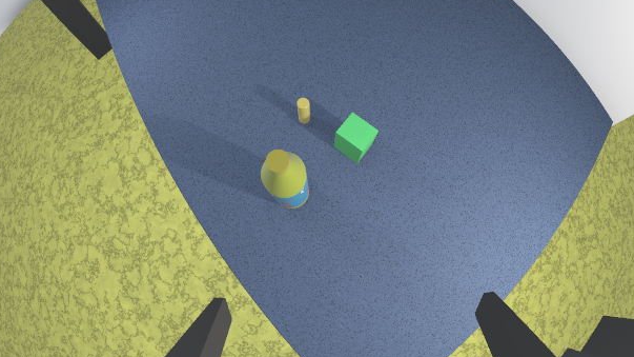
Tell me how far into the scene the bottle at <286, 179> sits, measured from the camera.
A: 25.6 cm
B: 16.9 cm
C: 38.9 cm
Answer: C
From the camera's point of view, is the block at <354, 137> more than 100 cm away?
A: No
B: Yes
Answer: A
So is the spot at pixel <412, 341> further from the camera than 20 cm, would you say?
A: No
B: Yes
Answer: B
